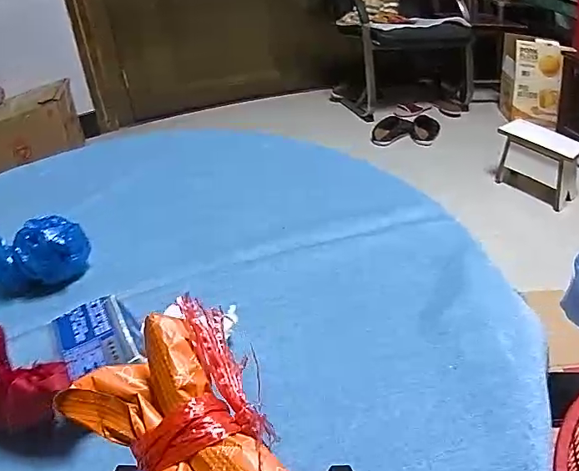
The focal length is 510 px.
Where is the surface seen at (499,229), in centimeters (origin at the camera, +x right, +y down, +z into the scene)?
(68.5, -4.6, 158.7)

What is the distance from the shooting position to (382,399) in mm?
321

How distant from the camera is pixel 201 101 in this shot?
2741mm

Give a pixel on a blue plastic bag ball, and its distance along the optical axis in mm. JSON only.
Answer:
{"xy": [38, 256], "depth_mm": 431}

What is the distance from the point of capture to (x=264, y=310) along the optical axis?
40.3 cm

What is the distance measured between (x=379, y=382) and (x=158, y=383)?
244 millimetres

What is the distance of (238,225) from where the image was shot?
0.51 meters

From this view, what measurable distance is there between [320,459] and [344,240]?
0.23 metres

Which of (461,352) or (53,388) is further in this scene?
(461,352)

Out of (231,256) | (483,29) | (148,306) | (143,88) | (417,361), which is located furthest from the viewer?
(143,88)

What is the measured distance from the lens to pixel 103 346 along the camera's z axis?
1.067 ft

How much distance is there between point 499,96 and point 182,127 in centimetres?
162.9

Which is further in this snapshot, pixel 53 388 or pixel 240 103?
pixel 240 103

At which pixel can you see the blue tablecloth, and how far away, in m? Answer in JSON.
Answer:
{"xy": [355, 294], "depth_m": 0.411}

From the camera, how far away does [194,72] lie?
8.694 feet

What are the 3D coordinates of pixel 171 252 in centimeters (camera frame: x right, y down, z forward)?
(-11.2, 1.5, 48.3)

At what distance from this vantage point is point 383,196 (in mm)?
545

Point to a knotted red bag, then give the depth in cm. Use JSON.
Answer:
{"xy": [9, 390], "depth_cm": 27.6}

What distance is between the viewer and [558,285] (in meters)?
1.34

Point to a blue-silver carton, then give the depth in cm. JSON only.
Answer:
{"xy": [97, 336], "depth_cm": 33.6}

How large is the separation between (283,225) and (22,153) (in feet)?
6.57
